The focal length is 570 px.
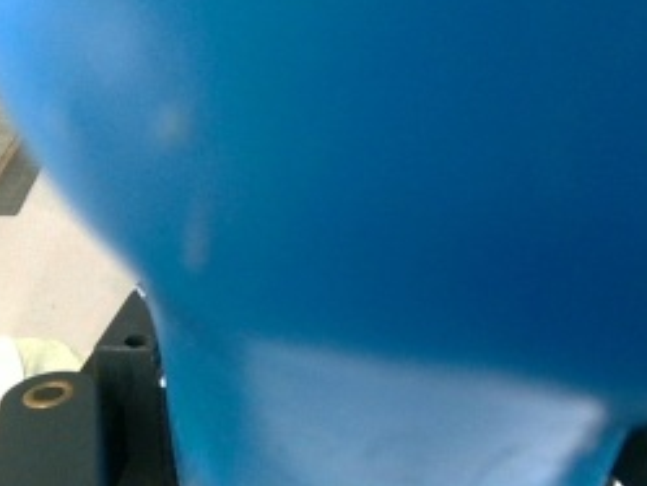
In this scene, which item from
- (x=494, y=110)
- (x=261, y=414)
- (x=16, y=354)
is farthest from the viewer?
(x=16, y=354)

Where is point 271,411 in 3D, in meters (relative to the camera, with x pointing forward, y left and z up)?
(0.062, 0.006, -0.019)

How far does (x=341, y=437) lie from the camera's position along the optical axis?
62 millimetres

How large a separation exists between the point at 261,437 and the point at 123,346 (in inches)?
1.06

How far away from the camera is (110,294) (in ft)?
3.667

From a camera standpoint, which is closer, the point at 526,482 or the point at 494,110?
the point at 494,110

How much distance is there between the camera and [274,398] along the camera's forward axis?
6.1cm

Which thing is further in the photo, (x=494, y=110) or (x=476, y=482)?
(x=476, y=482)

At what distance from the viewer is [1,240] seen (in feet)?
3.998

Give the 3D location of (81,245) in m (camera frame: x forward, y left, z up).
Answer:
(1.212, 0.532, -0.006)

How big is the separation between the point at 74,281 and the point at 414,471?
119.9 cm

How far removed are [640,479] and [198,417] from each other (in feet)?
0.181

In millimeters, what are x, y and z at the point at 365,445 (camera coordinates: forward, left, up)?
(62, -5, -23)

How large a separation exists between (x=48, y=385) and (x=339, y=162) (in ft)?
0.175

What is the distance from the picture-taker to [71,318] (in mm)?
1072

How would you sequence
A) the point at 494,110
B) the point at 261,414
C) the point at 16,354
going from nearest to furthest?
the point at 494,110
the point at 261,414
the point at 16,354

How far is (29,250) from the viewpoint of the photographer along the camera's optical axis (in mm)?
1199

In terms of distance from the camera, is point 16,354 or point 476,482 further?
point 16,354

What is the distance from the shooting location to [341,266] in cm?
5.0

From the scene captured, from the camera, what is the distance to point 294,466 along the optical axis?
66 mm

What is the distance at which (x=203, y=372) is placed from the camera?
0.064 meters

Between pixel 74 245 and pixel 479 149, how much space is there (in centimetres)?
129.5

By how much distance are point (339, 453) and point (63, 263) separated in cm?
124.2
